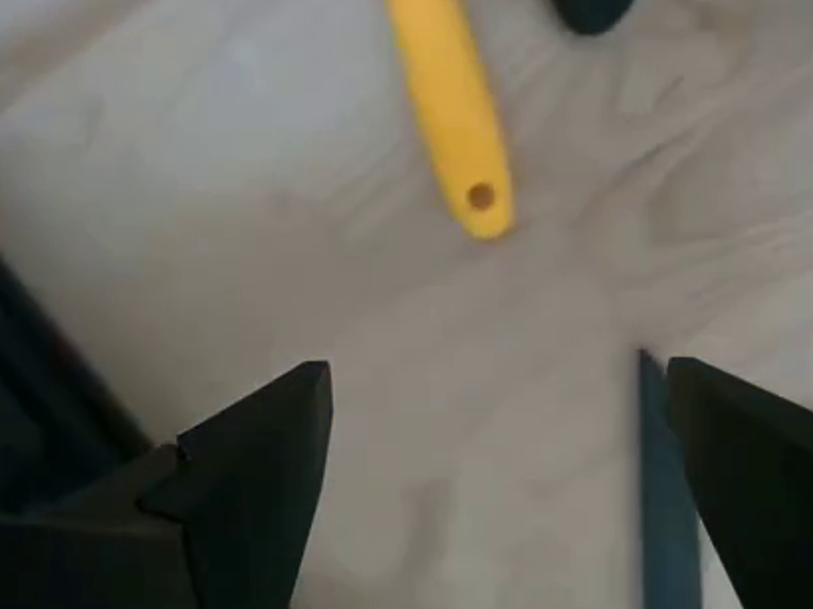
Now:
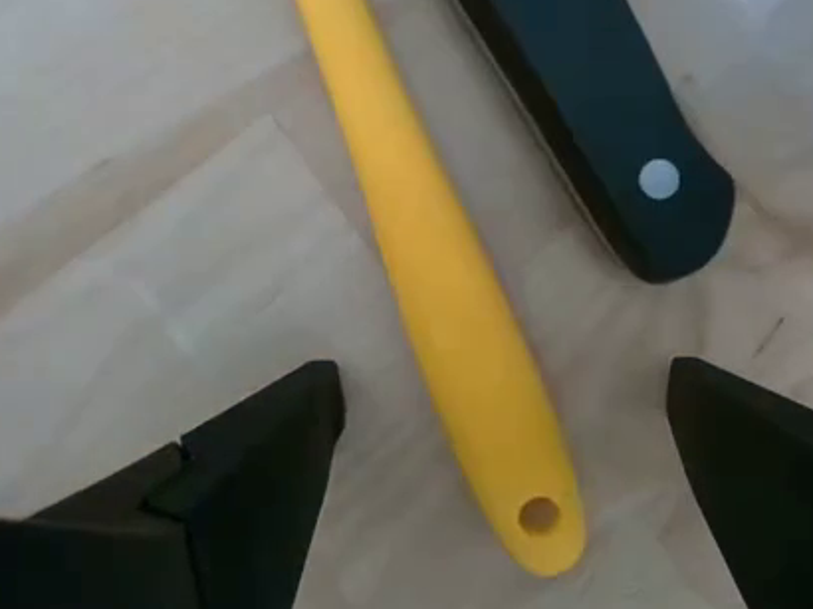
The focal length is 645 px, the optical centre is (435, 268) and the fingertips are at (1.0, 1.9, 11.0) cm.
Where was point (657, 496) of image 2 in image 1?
[570, 200]
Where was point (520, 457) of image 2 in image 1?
[476, 149]
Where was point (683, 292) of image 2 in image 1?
[610, 52]
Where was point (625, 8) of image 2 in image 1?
out of view
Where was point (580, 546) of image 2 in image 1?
[508, 220]
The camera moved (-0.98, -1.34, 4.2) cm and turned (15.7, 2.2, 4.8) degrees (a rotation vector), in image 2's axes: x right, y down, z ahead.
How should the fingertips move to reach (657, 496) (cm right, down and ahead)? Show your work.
In image 1: (570, 200)
Lens distortion: small
With the camera's turn undone = (570, 200) rotated by (-15.7, -2.2, -4.8) degrees = (546, 368)
Disparity in y = 368 - 496 = -128 px
Pixels from centre = 368 - 268 = 100 px
Depth = (focal length × move down - pixels from centre × move ahead) / disparity = (645 × (-1.34) - 100 × 4.2) / (-128) = (-864.3 - 420) / (-128) = -1284.3 / (-128) = 10.0 cm
Right of the camera = (x - centre x) × depth / focal length = (657 - 435) × 10.0 / 645 = 3.4 cm
Down from the camera = (y - centre y) × depth / focal length = (496 - 268) × 10.0 / 645 = 3.5 cm
From the fingertips = (right, down, depth) - fingertips = (3.4, 3.5, 10.0) - (1.0, 1.9, 11.0) = (2.4, 1.6, -1.0) cm
Would the fingertips close on that exact spot? maybe
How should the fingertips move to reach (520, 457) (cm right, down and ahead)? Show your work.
In image 1: (476, 149)
Lens distortion: small
With the camera's turn undone = (476, 149) rotated by (-15.7, -2.2, -4.8) degrees = (448, 325)
Disparity in y = 325 - 457 = -132 px
Pixels from centre = 325 - 268 = 57 px
Depth = (focal length × move down - pixels from centre × move ahead) / disparity = (645 × (-1.34) - 57 × 4.2) / (-132) = (-864.3 - 239.4) / (-132) = -1103.7 / (-132) = 8.4 cm
Right of the camera = (x - centre x) × depth / focal length = (520 - 435) × 8.4 / 645 = 1.1 cm
Down from the camera = (y - centre y) × depth / focal length = (457 - 268) × 8.4 / 645 = 2.5 cm
From the fingertips = (right, down, depth) - fingertips = (1.1, 2.5, 8.4) - (1.0, 1.9, 11.0) = (0.1, 0.6, -2.6) cm
Would the fingertips close on that exact spot? maybe
